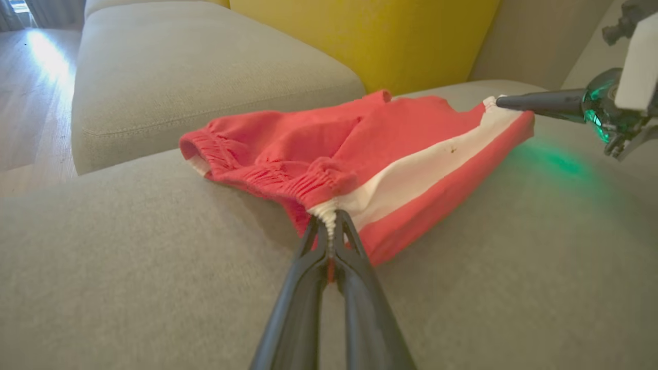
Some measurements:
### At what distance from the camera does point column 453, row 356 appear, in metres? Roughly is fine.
0.13

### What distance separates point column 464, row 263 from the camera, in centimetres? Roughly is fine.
17

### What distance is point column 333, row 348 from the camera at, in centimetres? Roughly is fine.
13

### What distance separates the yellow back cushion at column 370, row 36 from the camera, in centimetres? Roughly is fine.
55

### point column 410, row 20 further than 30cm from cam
yep

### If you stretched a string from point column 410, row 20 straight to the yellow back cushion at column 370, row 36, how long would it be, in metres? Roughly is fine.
0.10

